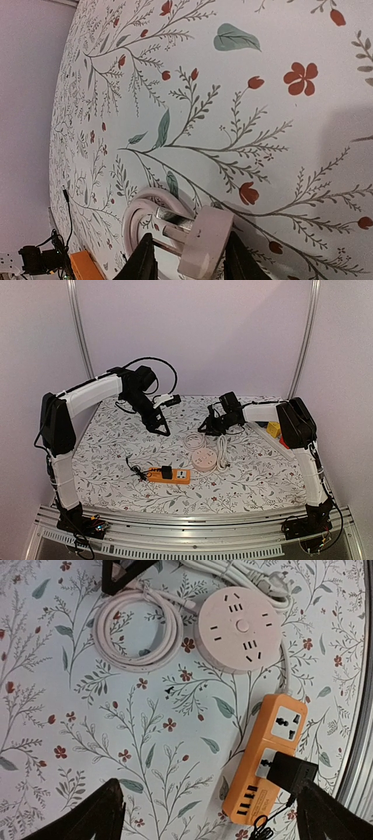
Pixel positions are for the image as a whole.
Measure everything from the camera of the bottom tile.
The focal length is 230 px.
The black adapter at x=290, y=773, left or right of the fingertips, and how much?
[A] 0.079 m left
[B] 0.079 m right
B
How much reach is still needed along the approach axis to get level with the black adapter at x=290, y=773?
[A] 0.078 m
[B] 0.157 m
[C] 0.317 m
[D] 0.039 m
A
